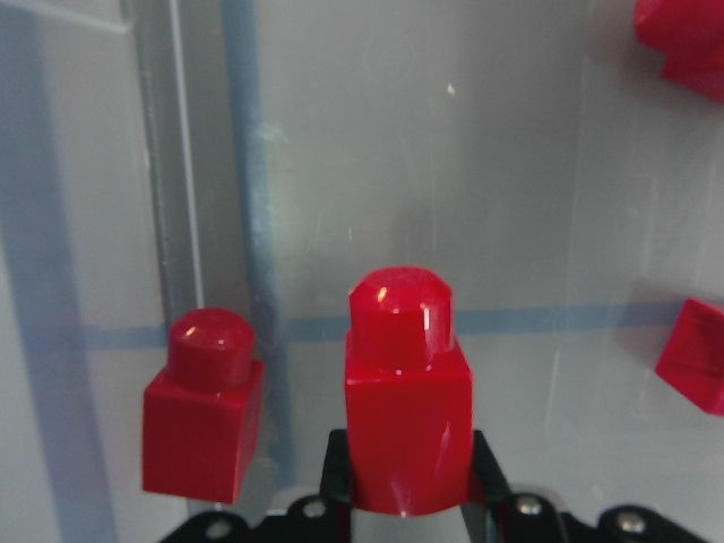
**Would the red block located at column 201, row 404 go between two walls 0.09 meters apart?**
Yes.

